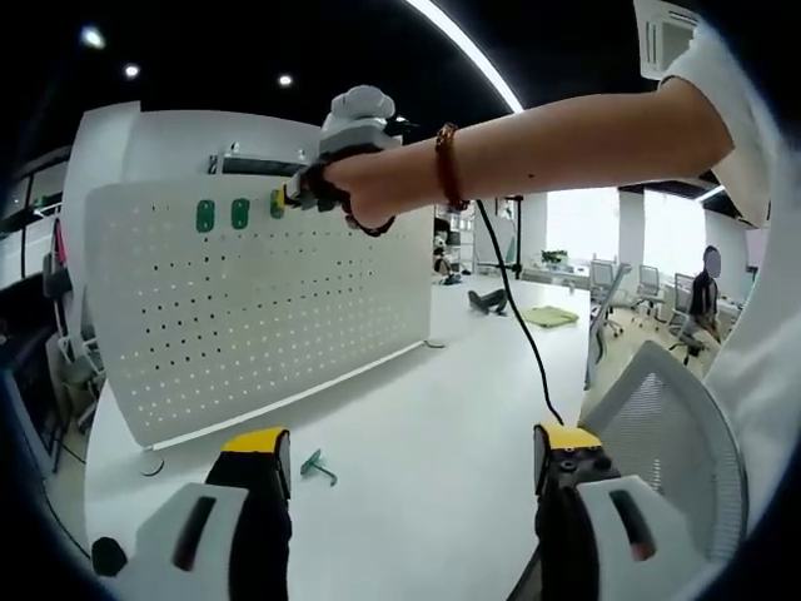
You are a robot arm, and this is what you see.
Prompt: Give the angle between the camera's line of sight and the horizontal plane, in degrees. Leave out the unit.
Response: 13

